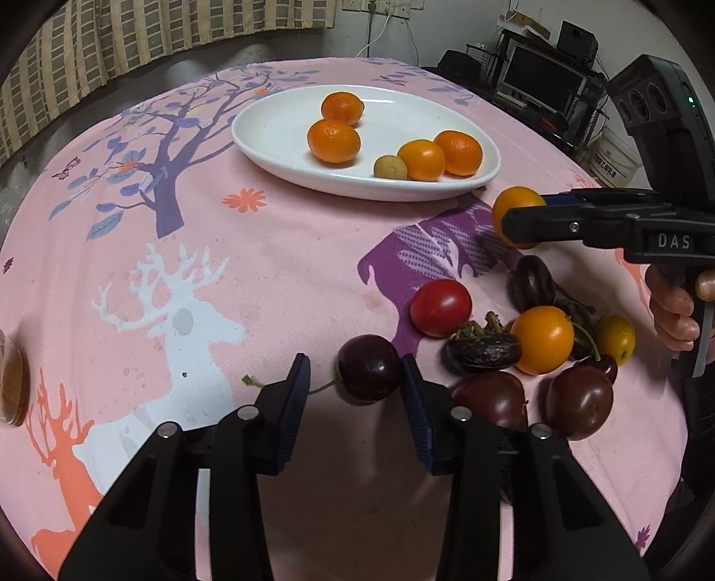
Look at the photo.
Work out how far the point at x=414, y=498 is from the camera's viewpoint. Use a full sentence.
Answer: The camera is separated from the point at x=414, y=498 by 9.5 cm.
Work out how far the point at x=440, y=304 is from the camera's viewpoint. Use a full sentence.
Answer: The camera is separated from the point at x=440, y=304 by 12.5 cm.
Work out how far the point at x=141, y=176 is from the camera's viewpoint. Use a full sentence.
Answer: The camera is separated from the point at x=141, y=176 by 20.0 cm.
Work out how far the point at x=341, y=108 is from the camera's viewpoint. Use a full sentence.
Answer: The camera is separated from the point at x=341, y=108 by 23.3 cm.
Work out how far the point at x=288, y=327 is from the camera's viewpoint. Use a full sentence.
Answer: The camera is separated from the point at x=288, y=327 by 13.6 cm.
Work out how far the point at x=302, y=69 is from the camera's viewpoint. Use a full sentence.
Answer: The camera is separated from the point at x=302, y=69 by 43.7 cm.
